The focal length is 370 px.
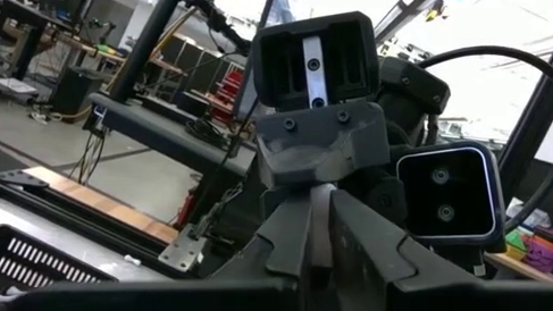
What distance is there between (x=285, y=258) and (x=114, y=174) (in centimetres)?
347.7

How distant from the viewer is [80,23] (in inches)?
157.14

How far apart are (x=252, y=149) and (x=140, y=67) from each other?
401 millimetres

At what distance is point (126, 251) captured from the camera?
59.3 cm

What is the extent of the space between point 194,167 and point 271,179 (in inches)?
33.99

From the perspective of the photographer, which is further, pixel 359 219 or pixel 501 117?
pixel 501 117

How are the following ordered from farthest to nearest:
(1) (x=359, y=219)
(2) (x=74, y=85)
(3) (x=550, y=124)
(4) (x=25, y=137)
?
(2) (x=74, y=85), (4) (x=25, y=137), (3) (x=550, y=124), (1) (x=359, y=219)

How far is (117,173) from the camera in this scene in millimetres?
3294

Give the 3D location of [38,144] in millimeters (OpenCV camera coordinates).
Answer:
(-2007, -94, 3128)

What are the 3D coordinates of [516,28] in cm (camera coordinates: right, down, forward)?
(232.7, -123.1, 342.8)

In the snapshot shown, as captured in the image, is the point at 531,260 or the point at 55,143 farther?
the point at 55,143

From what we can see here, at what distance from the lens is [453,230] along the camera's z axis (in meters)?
0.179

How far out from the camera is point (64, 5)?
149.44 inches

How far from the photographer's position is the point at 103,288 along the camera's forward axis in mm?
36

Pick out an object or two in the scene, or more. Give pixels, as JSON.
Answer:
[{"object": "white trinket", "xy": [317, 234]}]

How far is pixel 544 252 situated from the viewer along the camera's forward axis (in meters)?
1.990

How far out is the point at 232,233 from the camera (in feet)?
1.955

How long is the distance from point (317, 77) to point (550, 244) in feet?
7.938
